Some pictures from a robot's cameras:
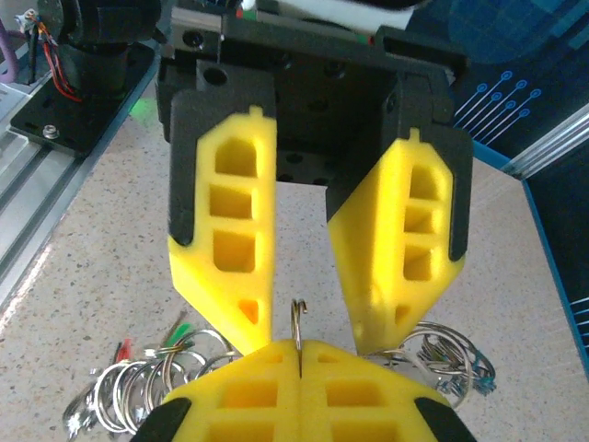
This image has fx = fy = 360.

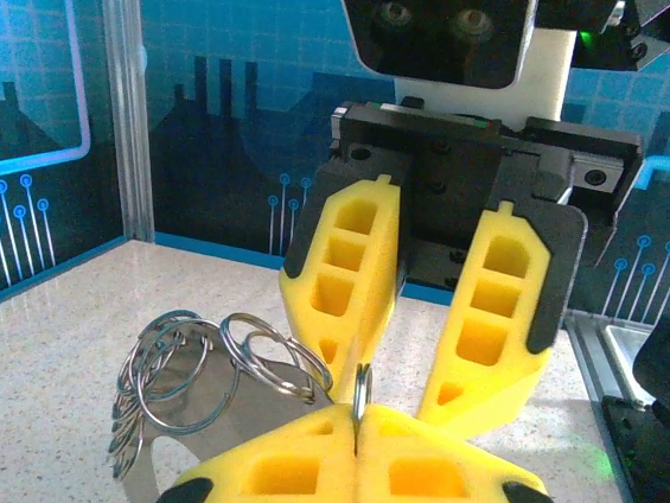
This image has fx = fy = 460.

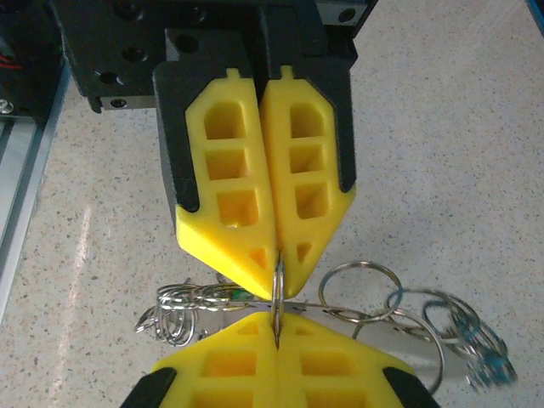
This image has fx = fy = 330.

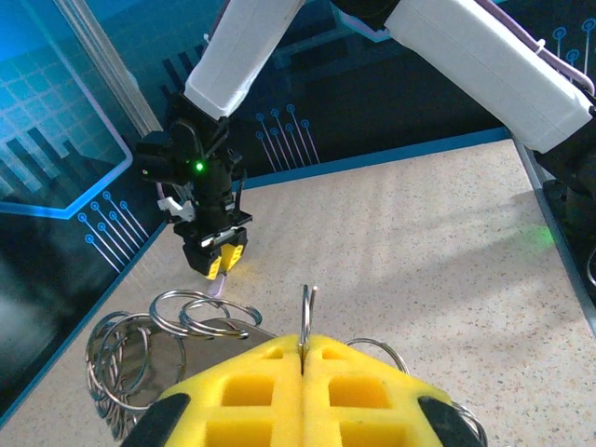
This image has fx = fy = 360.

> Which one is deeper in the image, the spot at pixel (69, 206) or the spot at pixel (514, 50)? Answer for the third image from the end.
the spot at pixel (69, 206)
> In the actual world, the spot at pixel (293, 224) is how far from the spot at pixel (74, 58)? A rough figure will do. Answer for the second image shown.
about 0.40 metres
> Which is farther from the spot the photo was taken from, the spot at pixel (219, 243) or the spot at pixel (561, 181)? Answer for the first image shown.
the spot at pixel (561, 181)
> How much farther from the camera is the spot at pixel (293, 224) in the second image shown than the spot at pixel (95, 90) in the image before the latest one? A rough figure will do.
0.66 metres
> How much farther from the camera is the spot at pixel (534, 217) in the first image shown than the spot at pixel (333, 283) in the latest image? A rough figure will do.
0.23 metres
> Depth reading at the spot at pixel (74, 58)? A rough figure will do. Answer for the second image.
about 0.67 metres
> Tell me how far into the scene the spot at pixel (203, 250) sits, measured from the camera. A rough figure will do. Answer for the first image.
about 0.09 metres
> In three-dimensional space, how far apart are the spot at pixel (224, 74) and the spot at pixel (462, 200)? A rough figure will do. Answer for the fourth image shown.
about 0.37 metres
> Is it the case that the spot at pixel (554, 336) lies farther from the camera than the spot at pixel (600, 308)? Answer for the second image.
no
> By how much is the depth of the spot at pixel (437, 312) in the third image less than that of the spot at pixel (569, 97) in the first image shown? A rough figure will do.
0.35 metres
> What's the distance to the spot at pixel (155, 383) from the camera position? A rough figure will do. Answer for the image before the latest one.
about 0.06 metres
